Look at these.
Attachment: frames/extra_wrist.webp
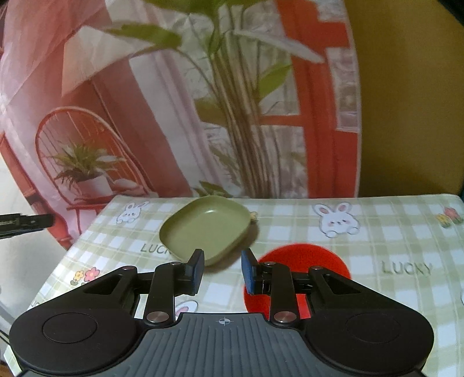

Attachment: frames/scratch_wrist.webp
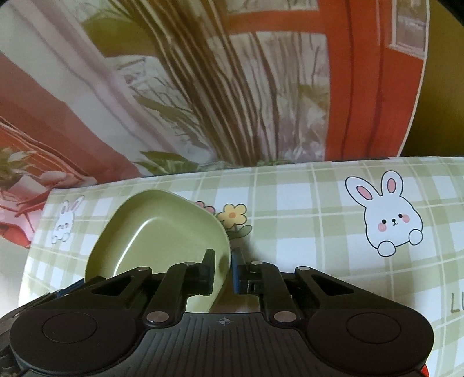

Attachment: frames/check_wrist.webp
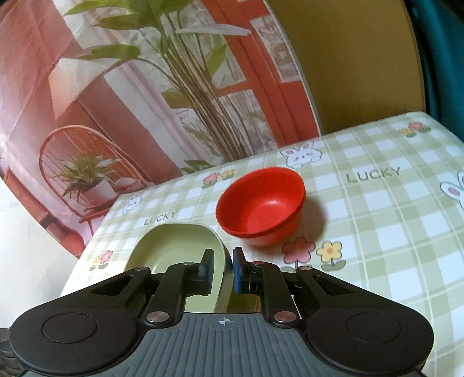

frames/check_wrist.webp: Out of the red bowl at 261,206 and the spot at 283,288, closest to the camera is the spot at 283,288.
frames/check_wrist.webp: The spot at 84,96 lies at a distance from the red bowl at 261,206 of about 513 millimeters.
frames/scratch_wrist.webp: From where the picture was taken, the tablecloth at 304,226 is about 191 millimeters away.
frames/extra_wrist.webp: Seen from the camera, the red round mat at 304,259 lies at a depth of 245 millimeters.
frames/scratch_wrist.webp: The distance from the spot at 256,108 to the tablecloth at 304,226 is 127 millimeters.
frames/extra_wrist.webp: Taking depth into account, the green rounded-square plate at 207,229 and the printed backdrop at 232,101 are 234 millimeters apart.
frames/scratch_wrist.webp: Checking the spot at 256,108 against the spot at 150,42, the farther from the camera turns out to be the spot at 256,108.
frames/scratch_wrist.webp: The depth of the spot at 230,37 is 135 millimeters.
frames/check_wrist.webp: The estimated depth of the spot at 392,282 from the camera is 158 millimeters.
